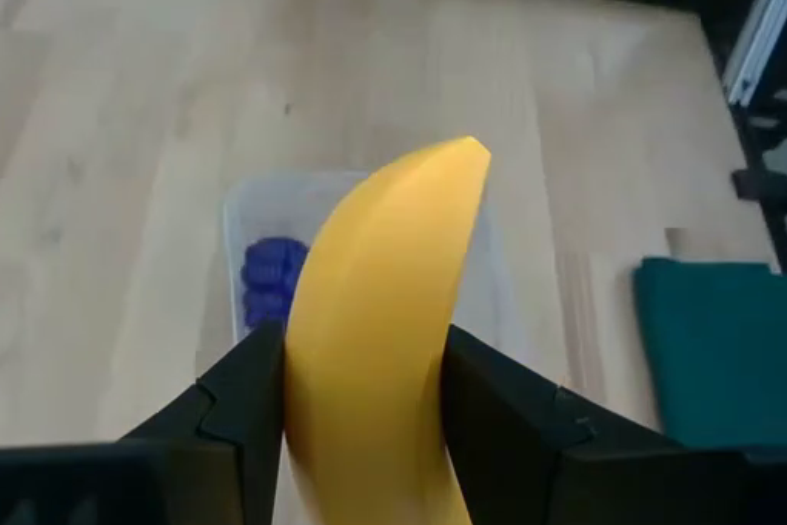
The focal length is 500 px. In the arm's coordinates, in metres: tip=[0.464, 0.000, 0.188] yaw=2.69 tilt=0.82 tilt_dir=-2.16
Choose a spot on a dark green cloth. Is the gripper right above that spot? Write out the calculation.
Dark green cloth: pixel (724, 313)
Going straight down, the gripper lands at: (369, 350)
Gap right in the picture ~ 0.289 m
Gap up in the picture ~ 0.087 m
Picture right, in the arm's axes = (cos(yaw), sin(yaw)) = (cos(2.69), sin(2.69)) = (-0.900, 0.436)
Picture up, in the arm's axes = (-sin(yaw), cos(yaw)) = (-0.436, -0.900)
Move = gap right * picture right + gap up * picture up = 0.289 * (-0.900, 0.436) + 0.087 * (-0.436, -0.900) = (-0.298, 0.048) m
Target = tip + move = (0.464, 0.000) + (-0.298, 0.048) = (0.166, 0.048) m
Distance to move = sqrt((-0.298)**2 + 0.048**2) = 0.302 m
Lined up (within 0.02 m)? 0.302 >= 0.02, so no
